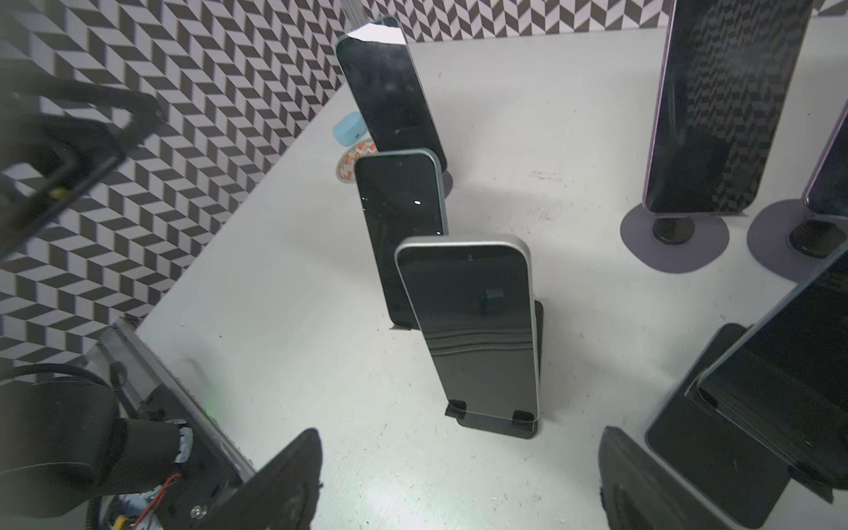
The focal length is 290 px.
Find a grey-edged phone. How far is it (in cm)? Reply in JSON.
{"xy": [466, 277], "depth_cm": 15.2}
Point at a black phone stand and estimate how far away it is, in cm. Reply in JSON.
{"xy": [519, 427], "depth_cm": 22.7}
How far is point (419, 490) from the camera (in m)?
0.249
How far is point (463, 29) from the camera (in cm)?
56.8
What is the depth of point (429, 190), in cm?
20.9
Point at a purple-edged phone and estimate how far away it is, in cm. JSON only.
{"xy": [731, 41], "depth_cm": 17.9}
